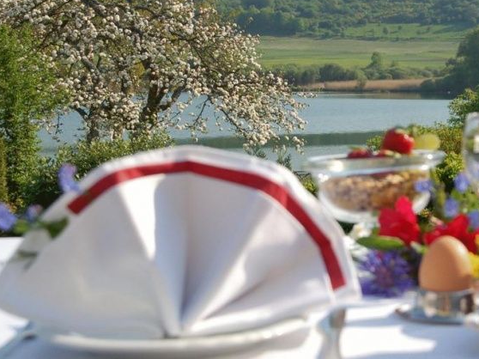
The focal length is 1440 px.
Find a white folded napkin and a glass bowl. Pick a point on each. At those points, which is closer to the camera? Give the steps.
White folded napkin: pixel (178, 249), depth ≈ 113.8 cm
Glass bowl: pixel (371, 183), depth ≈ 141.3 cm
Compare the depths: 113.8 < 141.3
Closer to the camera: white folded napkin
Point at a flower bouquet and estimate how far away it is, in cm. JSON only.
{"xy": [421, 233], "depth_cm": 131.4}
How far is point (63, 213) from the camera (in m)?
1.14
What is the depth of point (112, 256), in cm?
112.0
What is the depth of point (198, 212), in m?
1.17
